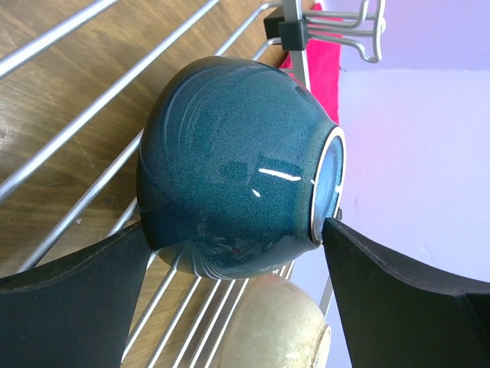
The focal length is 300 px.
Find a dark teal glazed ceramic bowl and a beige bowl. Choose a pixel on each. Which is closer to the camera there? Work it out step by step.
Dark teal glazed ceramic bowl: at (242, 162), depth ≈ 10.9 cm
Beige bowl: at (278, 330), depth ≈ 22.7 cm
Depths: 10.9 < 22.7
Answer: dark teal glazed ceramic bowl
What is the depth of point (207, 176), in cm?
10.9
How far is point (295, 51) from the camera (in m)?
0.206
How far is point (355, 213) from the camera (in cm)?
53.8
